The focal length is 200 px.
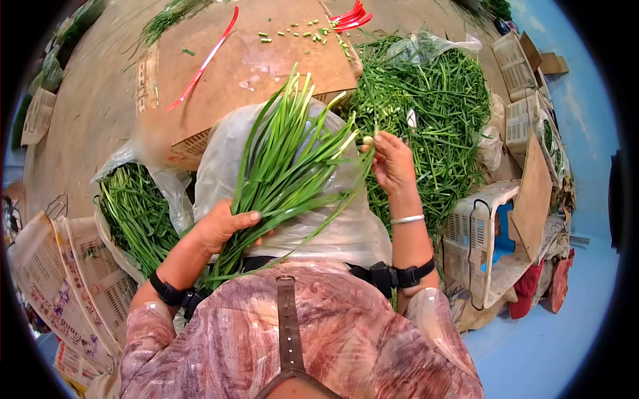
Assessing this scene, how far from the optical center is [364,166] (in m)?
0.343

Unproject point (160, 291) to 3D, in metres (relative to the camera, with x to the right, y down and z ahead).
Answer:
(-0.245, 0.144, 0.234)

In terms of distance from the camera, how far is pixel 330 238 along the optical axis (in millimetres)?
341

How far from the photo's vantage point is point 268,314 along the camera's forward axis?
0.622ft

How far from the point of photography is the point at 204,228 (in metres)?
0.262

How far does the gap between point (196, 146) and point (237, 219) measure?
314 millimetres

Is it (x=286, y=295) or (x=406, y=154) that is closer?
(x=286, y=295)

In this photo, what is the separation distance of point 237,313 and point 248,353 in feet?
0.153

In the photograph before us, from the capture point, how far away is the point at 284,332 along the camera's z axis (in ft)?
0.548

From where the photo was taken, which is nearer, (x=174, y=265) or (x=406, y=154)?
(x=174, y=265)

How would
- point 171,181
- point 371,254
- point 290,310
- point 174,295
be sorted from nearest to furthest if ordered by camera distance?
1. point 290,310
2. point 174,295
3. point 371,254
4. point 171,181

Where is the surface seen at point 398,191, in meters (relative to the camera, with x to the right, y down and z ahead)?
(0.139, -0.016, 0.314)

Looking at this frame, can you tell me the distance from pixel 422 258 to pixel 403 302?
0.091 metres

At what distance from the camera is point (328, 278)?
242 mm

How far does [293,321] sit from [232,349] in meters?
0.070

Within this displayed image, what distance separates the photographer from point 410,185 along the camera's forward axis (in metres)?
0.306

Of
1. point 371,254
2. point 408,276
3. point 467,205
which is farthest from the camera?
point 467,205

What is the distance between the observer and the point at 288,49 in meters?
0.365

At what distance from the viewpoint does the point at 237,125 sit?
312mm

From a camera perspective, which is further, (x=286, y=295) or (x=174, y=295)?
(x=174, y=295)

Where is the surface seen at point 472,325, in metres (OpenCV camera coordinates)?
(1.143, 0.889, 0.918)

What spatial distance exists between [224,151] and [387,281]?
0.364m

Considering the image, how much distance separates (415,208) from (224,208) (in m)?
0.307
